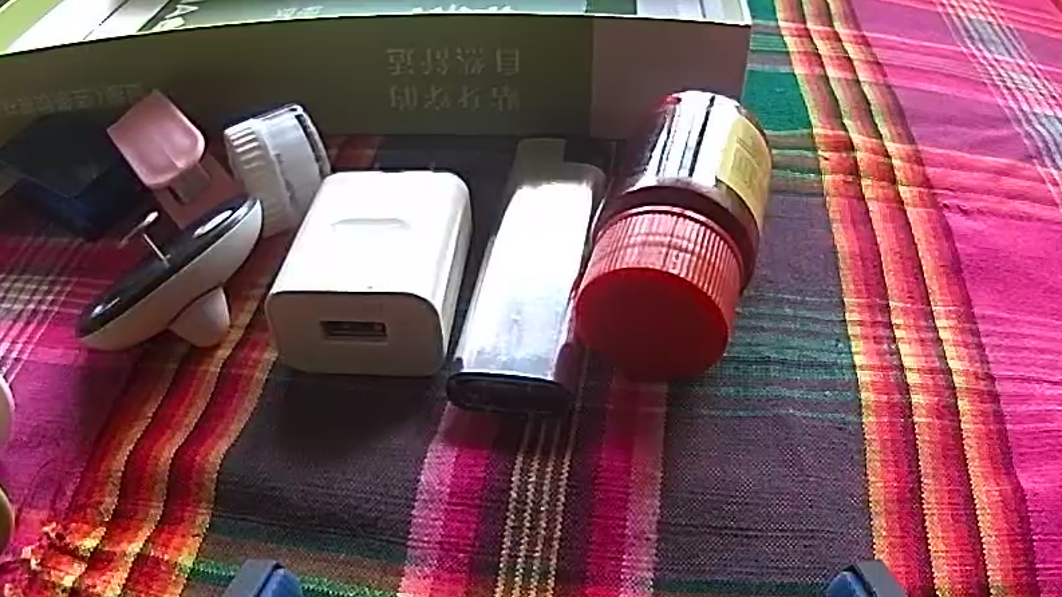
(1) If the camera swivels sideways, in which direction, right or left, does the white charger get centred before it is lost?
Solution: left
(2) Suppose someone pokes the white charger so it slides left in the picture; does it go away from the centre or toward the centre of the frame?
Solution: away from the centre
